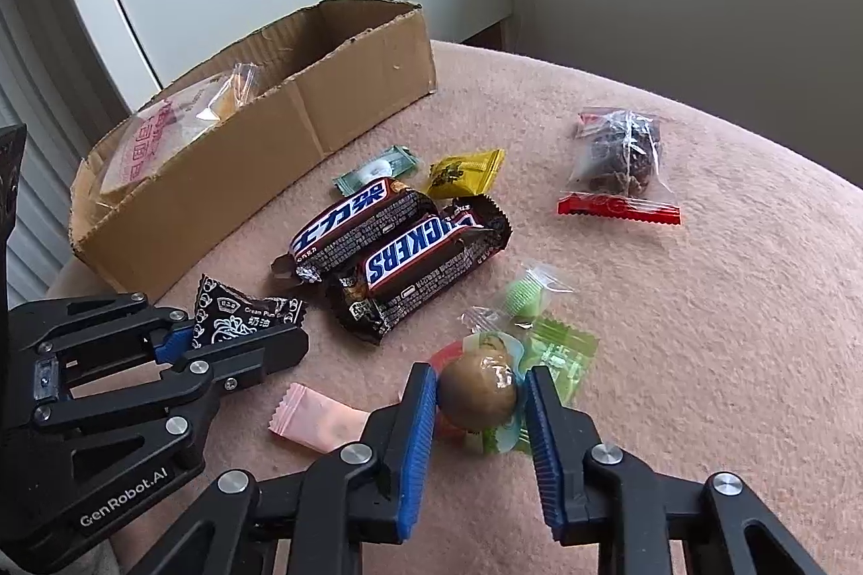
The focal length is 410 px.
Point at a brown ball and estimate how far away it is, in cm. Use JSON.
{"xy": [478, 385], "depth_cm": 11.6}
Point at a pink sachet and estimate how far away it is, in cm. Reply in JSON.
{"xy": [309, 418], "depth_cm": 13.4}
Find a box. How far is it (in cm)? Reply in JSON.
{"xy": [342, 66], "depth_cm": 19.7}
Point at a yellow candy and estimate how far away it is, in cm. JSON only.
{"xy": [456, 176], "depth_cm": 18.1}
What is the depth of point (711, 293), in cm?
15.0
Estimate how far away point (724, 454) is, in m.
0.11
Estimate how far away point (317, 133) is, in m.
0.21
